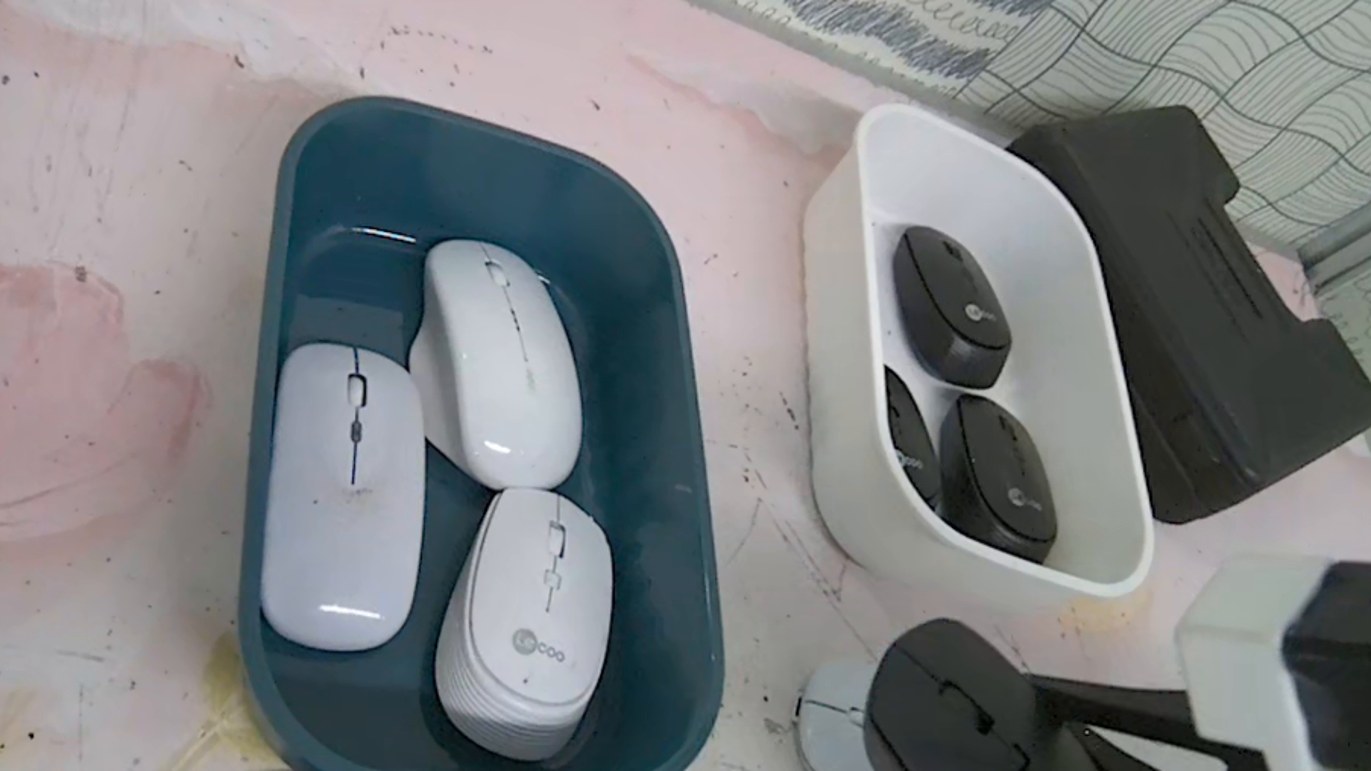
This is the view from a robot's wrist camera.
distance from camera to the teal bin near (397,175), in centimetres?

42 centimetres

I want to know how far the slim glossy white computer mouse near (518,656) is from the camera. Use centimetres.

36 centimetres

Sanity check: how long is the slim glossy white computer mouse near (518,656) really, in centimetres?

10 centimetres

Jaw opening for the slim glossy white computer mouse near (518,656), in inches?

2 inches

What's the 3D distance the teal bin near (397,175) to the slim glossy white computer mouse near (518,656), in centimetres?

19 centimetres

